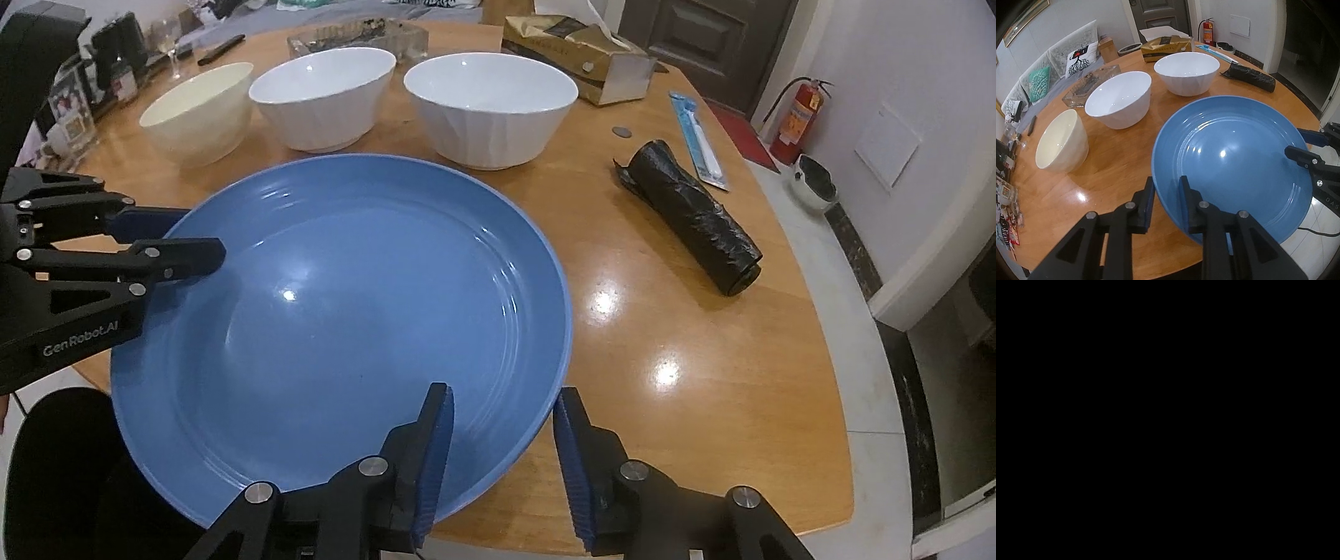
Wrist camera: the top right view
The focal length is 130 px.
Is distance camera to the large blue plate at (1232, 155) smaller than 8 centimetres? No.
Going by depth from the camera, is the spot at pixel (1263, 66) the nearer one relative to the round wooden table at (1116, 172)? No.
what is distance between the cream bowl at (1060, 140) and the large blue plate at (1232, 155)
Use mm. Approx. 312 millimetres.
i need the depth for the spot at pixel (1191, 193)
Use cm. Approx. 9.2 centimetres.
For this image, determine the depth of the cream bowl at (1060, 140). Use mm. Approx. 206 millimetres.
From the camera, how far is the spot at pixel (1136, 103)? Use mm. Approx. 168 millimetres.
